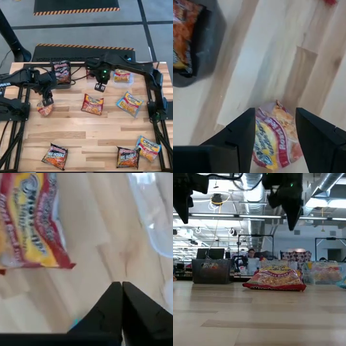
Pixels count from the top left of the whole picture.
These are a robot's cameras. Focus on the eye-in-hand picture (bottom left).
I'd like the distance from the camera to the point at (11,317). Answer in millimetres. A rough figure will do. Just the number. 314
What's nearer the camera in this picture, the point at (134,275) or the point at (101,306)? point at (101,306)
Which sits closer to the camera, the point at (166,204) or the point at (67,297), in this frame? point at (166,204)
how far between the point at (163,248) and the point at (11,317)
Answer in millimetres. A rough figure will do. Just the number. 239
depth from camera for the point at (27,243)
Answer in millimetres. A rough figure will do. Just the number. 243
